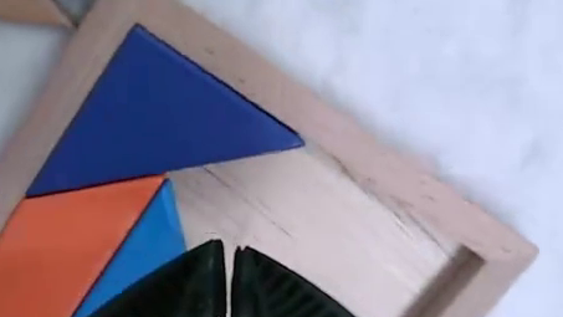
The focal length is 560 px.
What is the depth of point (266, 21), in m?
0.126
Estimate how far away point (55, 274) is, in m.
0.137
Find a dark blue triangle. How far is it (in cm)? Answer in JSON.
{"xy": [160, 112], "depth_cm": 12.3}
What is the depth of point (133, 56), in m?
0.120
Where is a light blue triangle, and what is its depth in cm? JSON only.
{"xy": [136, 255], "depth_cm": 13.7}
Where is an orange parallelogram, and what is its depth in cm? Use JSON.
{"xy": [49, 255], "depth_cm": 13.5}
